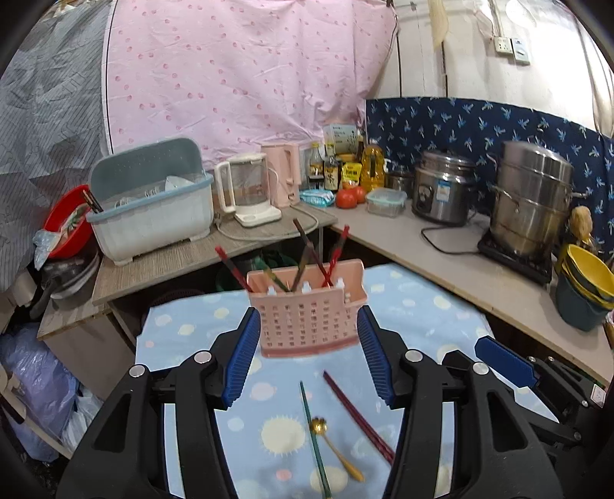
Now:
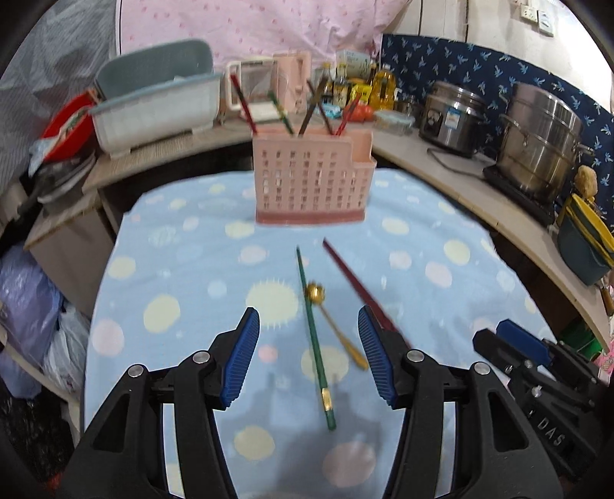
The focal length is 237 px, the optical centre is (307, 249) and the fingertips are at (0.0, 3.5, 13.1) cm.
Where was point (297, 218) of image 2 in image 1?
[298, 351]
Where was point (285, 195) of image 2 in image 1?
[285, 336]
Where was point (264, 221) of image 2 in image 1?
[269, 355]
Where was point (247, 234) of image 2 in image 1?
[255, 369]
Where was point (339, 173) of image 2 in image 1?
[333, 314]
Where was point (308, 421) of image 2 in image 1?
out of view
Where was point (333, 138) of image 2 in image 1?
[324, 289]
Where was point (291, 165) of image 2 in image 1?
[287, 315]
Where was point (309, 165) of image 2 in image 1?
[304, 314]
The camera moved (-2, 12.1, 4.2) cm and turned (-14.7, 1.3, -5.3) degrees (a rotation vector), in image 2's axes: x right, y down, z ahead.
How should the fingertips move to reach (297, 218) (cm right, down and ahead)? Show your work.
Same point in image 1: (298, 351)
Lens distortion: too large to triangulate
Depth by eye ≈ 37.3 cm
Right of the camera = (x - centre x) * depth / focal length = (297 - 307) * 37.3 / 237 = -1.6 cm
Down from the camera = (y - centre y) * depth / focal length = (218 - 249) * 37.3 / 237 = -4.9 cm
Offset = (right, down, depth) - fingertips = (-1.6, -4.9, 37.3) - (0.0, 3.5, 13.1) = (-1.6, -8.4, 24.2) cm
Between the fingers? no
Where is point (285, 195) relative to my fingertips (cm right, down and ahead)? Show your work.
Same point in image 1: (285, 336)
Lens distortion: too large to triangulate
Depth by eye ≈ 34.6 cm
Right of the camera ≈ -3.3 cm
Down from the camera ≈ -8.1 cm
Offset = (right, down, depth) - fingertips = (-3.3, -8.1, 34.6) - (0.0, 3.5, 13.1) = (-3.3, -11.6, 21.5) cm
Between the fingers? no
